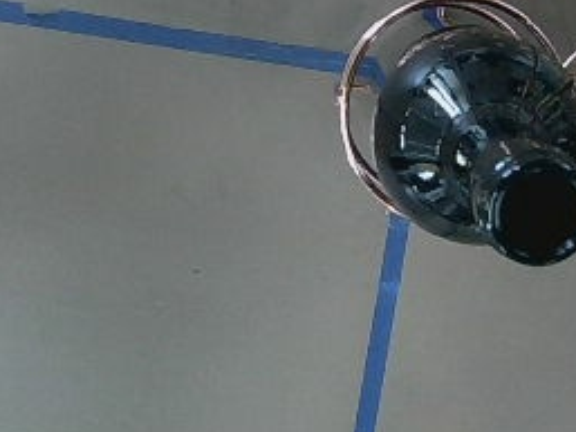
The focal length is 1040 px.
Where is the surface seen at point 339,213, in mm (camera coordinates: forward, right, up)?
(504, 25, 1)

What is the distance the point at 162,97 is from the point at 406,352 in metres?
0.171

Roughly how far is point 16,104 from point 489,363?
25.9 cm

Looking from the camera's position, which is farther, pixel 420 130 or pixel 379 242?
pixel 379 242

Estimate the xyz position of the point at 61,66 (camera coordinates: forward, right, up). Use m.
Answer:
(0.499, -0.106, 0.071)

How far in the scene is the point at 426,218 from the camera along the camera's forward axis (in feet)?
1.101

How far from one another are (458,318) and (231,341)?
0.362 feet

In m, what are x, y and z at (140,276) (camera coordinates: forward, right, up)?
(0.514, -0.070, -0.028)

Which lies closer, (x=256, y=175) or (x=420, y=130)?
(x=420, y=130)

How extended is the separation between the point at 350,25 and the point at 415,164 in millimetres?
178

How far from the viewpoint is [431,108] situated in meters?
0.327

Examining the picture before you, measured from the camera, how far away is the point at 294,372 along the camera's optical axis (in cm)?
51.8

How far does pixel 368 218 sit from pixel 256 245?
0.182ft

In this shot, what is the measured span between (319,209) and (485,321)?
9.8 centimetres

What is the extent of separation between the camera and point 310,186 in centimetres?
50.2

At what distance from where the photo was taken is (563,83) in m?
0.332

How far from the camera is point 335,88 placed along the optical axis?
0.494 metres

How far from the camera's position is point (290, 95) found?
0.496 metres

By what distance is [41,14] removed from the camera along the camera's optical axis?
49.5 cm

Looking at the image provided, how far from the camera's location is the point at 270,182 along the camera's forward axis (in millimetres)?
503
